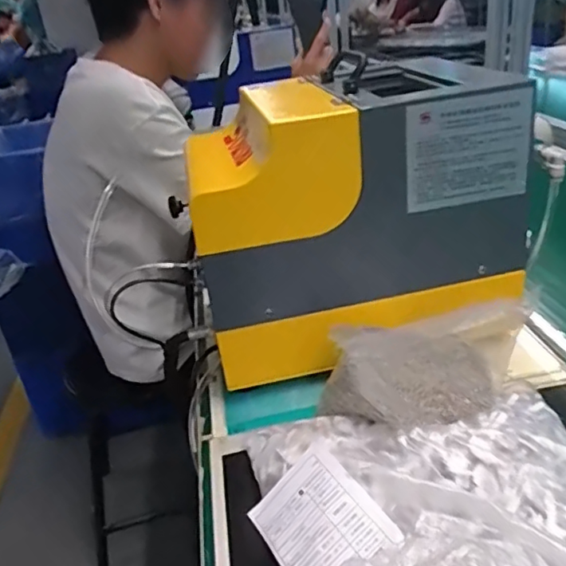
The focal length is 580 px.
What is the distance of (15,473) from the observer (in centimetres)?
155.1

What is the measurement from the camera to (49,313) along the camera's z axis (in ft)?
4.693

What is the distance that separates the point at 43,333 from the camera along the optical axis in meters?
1.468

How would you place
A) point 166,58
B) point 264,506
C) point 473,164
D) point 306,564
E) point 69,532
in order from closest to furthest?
point 306,564 < point 264,506 < point 473,164 < point 166,58 < point 69,532

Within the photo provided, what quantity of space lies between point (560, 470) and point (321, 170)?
0.361 metres

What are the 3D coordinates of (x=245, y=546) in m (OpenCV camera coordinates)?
(-0.028, 0.198, 0.436)

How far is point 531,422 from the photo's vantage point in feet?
1.584

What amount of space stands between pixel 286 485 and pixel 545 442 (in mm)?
212

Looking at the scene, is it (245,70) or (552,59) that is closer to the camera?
(245,70)

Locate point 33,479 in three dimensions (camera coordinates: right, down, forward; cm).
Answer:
(-67.0, 52.9, 156.0)

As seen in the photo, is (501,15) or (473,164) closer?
(473,164)

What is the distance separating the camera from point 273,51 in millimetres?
1661

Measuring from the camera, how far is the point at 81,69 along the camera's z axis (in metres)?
0.949

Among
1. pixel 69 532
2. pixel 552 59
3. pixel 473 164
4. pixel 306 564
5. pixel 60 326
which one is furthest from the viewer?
pixel 552 59

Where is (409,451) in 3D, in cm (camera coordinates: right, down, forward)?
(10.3, 13.7, 46.9)

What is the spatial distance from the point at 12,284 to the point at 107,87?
2.307ft

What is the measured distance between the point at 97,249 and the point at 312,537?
0.685 meters

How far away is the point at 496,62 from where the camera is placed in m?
1.587

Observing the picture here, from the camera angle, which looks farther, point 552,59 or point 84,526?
point 552,59

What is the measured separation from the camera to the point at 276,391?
0.610 metres

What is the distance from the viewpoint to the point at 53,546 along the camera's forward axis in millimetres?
1565

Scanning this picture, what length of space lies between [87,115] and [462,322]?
71.9cm

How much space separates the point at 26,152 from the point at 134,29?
1.536ft
